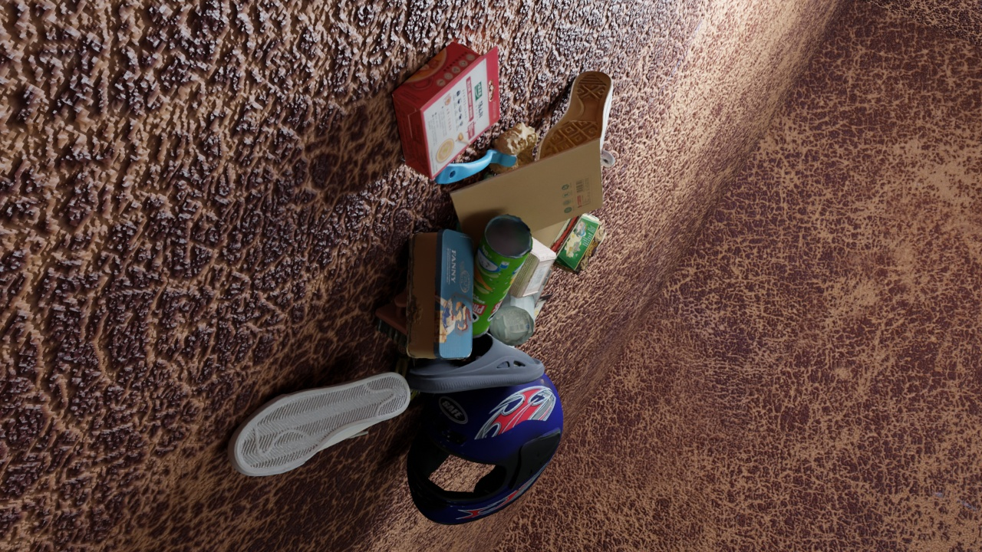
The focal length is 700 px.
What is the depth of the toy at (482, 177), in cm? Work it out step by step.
Edge pixels: (489, 169), (454, 229)
True size parallel to the image plane ≈ 9.9 cm
Size in the image = √((489 - 454)² + (229 - 169)²) = 69 px
Depth = focal length × true size / size in the image = 700 × 9.9 / 69 = 100.4 cm
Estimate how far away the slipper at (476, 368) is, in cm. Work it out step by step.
Edge pixels: (404, 376), (540, 360)
True size parallel to the image plane ≈ 21.5 cm
Size in the image = √((540 - 404)² + (376 - 360)²) = 137 px
Depth = focal length × true size / size in the image = 700 × 21.5 / 137 = 109.9 cm
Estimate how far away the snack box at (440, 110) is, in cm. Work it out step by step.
Edge pixels: (401, 145), (497, 57)
True size parallel to the image plane ≈ 14.7 cm
Size in the image = √((497 - 401)² + (145 - 57)²) = 130 px
Depth = focal length × true size / size in the image = 700 × 14.7 / 130 = 79.2 cm
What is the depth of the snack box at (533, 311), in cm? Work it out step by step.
Edge pixels: (492, 335), (554, 294)
True size parallel to the image plane ≈ 14.9 cm
Size in the image = √((554 - 492)² + (335 - 294)²) = 74 px
Depth = focal length × true size / size in the image = 700 × 14.9 / 74 = 140.9 cm
